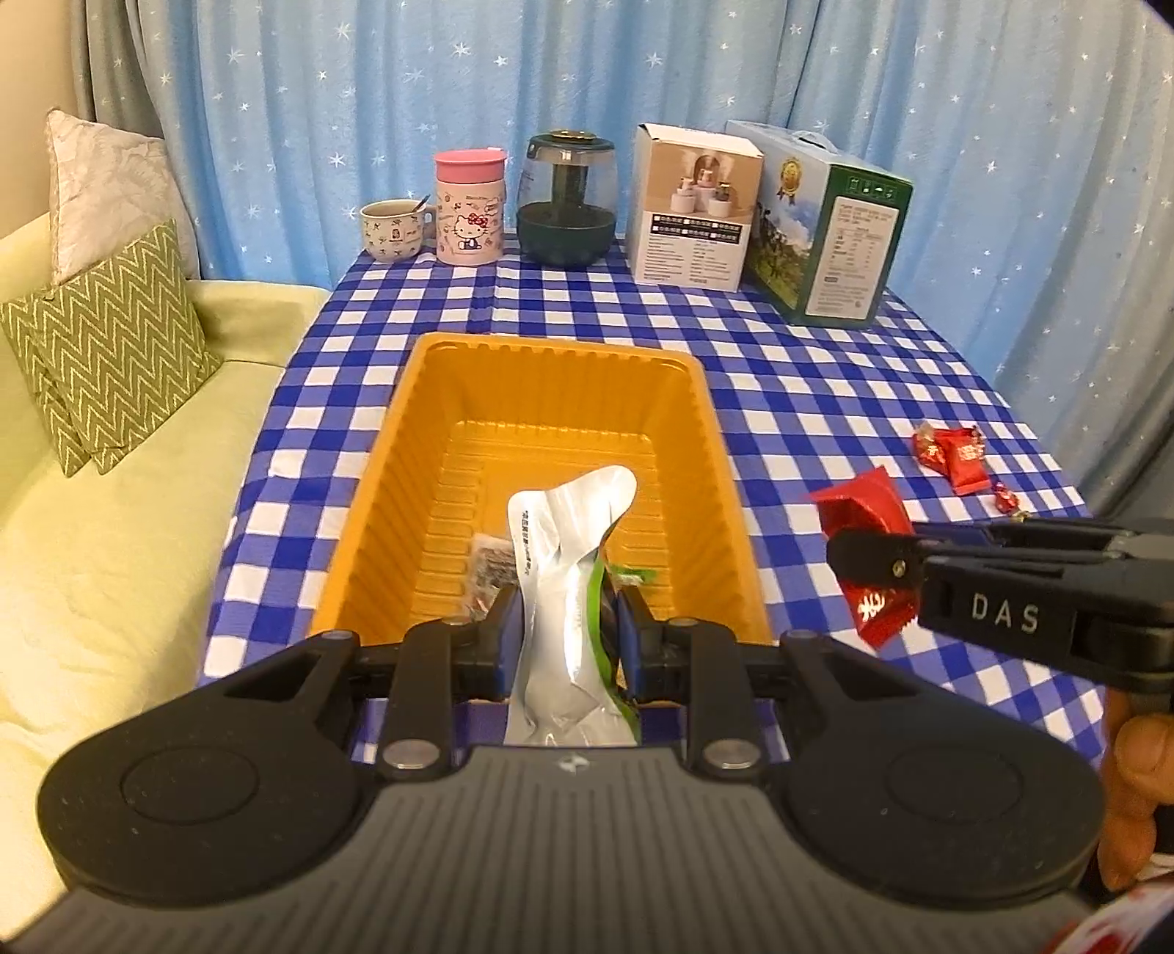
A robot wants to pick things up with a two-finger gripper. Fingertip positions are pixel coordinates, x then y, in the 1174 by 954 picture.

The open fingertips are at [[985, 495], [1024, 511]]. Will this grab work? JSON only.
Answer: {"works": true}

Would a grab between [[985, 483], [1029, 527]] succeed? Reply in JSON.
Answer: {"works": false, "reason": "blocked"}

